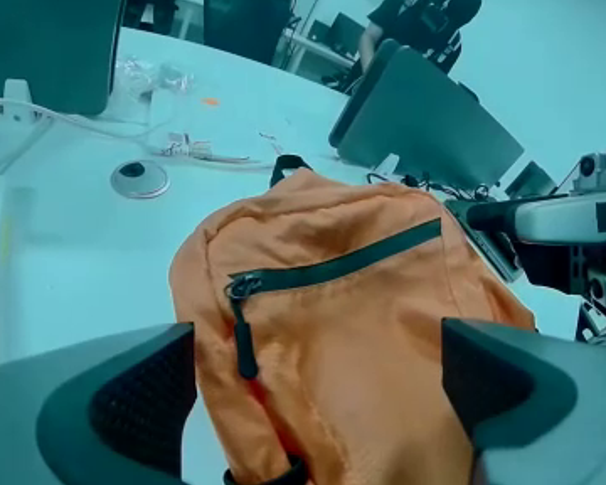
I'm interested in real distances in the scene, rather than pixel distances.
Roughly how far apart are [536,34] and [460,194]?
6.997 feet

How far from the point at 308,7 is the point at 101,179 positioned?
11.870ft

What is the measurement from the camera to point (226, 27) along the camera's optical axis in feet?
2.98

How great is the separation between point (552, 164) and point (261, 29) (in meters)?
2.18

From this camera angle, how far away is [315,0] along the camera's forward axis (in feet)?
7.70

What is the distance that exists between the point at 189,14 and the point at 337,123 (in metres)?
2.44

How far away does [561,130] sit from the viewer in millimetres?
1225

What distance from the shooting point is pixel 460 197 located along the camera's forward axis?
2.194 ft

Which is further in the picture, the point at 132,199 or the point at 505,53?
the point at 505,53

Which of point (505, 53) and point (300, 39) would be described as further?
point (300, 39)

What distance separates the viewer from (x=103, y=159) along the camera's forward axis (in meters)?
0.25

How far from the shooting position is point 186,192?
281 millimetres

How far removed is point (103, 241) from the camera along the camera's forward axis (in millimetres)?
205

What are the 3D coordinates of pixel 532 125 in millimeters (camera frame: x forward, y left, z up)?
(1391, -1794, 863)

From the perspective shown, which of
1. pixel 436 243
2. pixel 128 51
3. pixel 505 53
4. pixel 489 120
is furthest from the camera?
pixel 505 53

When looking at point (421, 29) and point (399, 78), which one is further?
point (421, 29)

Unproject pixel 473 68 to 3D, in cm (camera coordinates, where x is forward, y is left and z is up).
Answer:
(167.2, -155.0, 155.6)

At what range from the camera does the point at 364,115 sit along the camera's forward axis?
406 millimetres

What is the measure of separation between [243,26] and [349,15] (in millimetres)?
2501

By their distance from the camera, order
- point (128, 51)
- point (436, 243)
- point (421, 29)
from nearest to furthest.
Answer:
point (436, 243), point (128, 51), point (421, 29)

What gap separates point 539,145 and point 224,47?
7.384 ft

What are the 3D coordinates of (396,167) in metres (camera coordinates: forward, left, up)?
(0.554, -0.220, 0.174)

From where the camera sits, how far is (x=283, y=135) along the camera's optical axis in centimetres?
45.3
